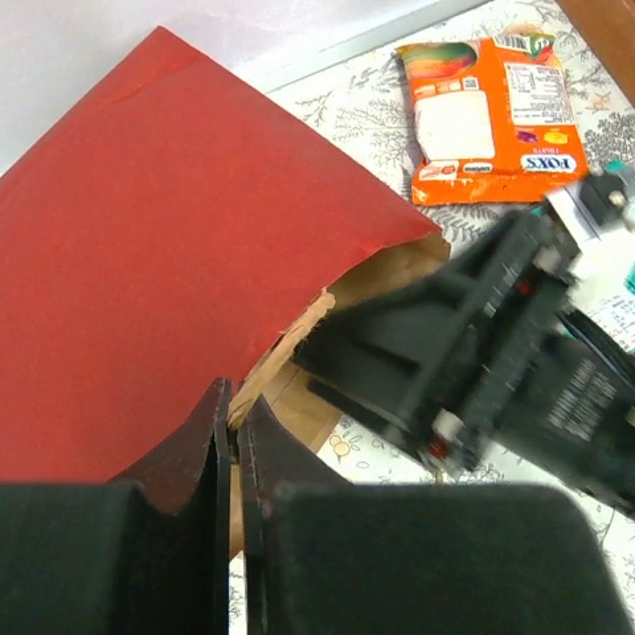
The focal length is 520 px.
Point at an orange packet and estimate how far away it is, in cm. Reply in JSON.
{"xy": [496, 131], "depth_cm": 40.6}
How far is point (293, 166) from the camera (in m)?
0.296
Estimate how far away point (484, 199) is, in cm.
39.9
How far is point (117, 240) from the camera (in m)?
0.298
